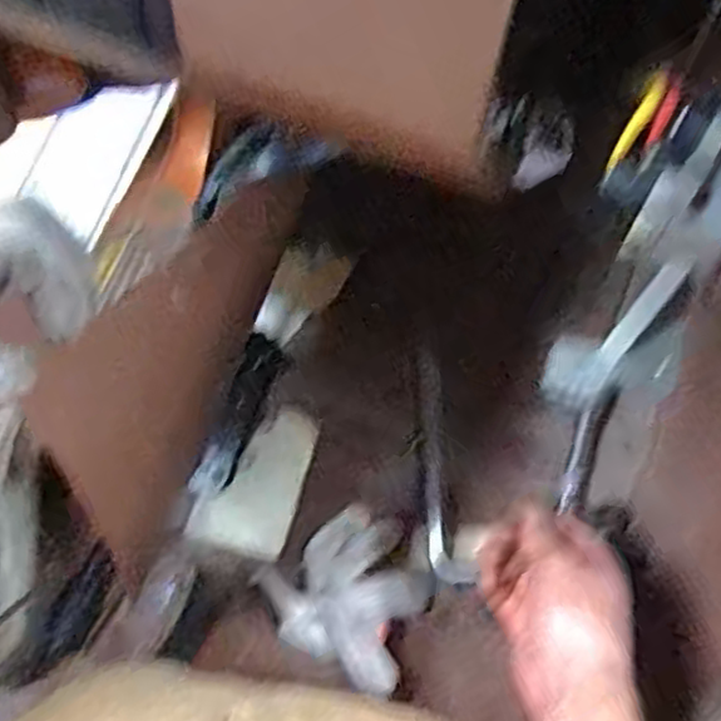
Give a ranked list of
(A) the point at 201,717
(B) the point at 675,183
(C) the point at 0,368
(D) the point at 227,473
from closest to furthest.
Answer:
(B) the point at 675,183
(C) the point at 0,368
(A) the point at 201,717
(D) the point at 227,473

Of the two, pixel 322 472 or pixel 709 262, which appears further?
pixel 322 472

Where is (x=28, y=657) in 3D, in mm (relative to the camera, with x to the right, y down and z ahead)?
(-249, 222, 627)

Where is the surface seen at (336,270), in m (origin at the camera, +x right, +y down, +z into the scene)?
(-0.022, -0.085, 0.739)

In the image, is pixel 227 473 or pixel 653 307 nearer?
pixel 653 307

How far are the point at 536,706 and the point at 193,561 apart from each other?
31.5 cm

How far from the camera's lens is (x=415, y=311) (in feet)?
2.271

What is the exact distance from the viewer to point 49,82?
2.253 ft

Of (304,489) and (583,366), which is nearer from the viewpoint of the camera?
(583,366)

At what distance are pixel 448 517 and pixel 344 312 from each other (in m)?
0.197

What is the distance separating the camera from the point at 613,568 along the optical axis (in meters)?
0.516

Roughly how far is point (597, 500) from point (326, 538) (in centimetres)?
23.4

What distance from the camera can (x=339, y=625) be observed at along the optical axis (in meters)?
0.610

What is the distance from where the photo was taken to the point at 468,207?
660 millimetres

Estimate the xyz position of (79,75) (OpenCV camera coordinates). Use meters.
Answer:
(-0.242, -0.246, 0.680)

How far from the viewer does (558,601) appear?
0.479 metres

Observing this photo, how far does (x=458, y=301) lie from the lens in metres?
0.687

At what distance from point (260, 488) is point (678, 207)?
0.535 meters

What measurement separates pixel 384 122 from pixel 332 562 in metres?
0.480

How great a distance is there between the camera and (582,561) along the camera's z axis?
0.506 m

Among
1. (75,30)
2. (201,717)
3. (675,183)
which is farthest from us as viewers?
(201,717)

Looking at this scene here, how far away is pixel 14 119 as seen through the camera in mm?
711

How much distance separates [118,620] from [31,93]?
1.475ft
